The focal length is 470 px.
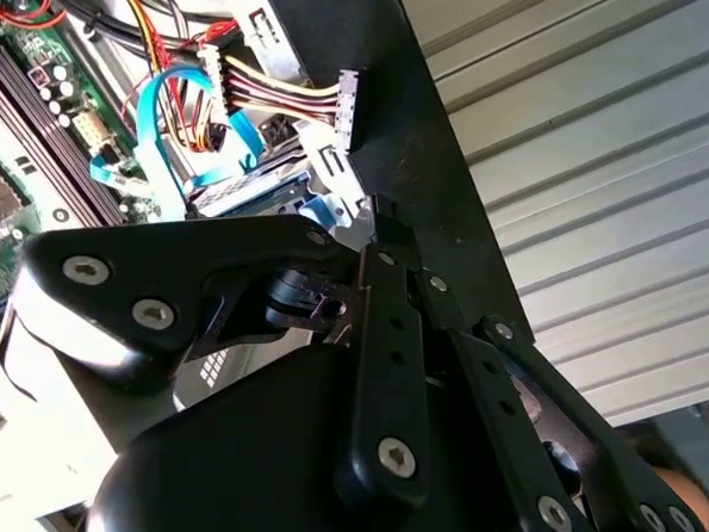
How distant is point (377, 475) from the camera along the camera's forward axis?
61mm

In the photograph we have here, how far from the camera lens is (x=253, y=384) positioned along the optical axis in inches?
2.91

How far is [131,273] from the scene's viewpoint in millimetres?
78

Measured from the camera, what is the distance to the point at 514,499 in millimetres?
69

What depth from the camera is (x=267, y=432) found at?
0.221 ft

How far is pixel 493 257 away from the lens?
0.17 meters

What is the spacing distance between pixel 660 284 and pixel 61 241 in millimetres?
421

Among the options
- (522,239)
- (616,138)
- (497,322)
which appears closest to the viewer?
(497,322)

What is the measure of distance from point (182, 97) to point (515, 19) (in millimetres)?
209

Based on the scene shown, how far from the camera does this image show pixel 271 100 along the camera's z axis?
0.15 meters

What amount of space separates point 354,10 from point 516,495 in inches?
5.24

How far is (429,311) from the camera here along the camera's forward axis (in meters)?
0.11

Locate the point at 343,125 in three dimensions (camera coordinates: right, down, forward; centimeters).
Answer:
(-0.3, -4.2, 14.1)

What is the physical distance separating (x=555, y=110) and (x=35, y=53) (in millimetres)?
340

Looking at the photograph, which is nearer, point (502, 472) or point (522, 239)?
point (502, 472)

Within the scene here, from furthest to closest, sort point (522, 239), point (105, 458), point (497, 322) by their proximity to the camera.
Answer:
point (522, 239) → point (497, 322) → point (105, 458)

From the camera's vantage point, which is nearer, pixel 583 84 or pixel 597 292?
pixel 583 84

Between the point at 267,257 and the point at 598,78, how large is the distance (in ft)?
0.99

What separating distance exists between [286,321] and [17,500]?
0.24 metres

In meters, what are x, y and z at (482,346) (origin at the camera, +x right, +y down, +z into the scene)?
(0.027, 0.017, 0.101)

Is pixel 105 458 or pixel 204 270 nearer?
pixel 105 458

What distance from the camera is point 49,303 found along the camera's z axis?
67 millimetres

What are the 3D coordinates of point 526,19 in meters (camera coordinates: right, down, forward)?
(0.108, -0.155, 0.295)
